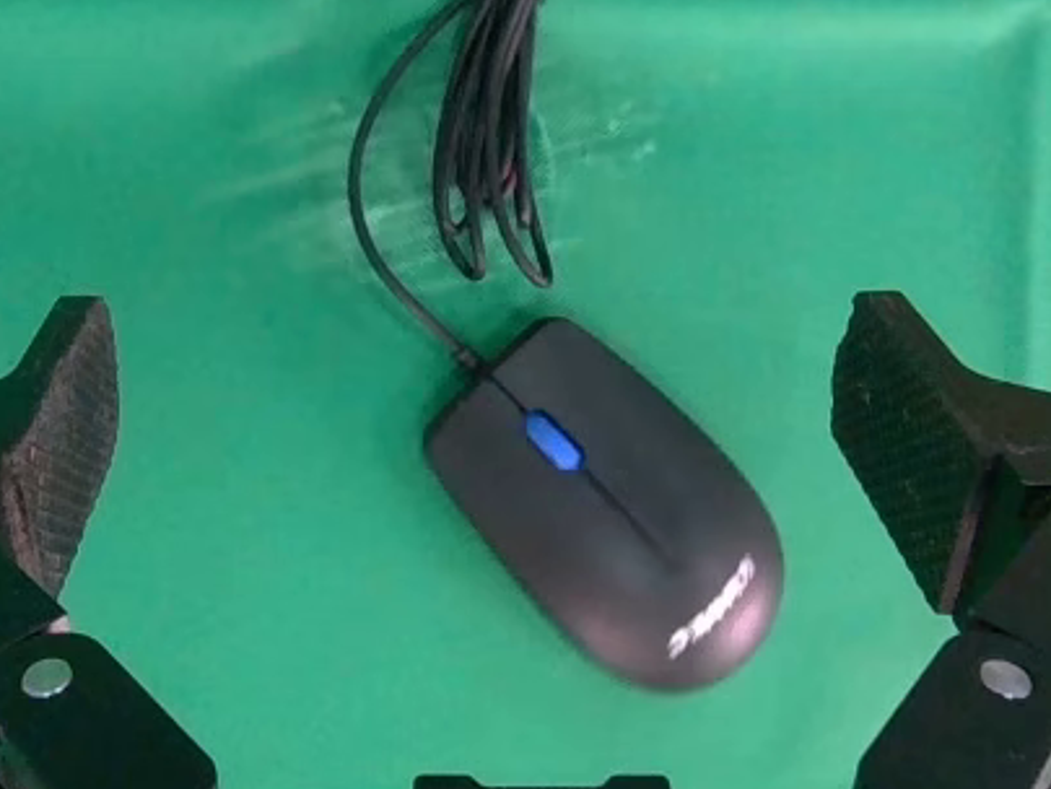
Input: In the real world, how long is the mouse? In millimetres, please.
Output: 106 mm
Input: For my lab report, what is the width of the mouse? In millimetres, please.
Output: 62 mm
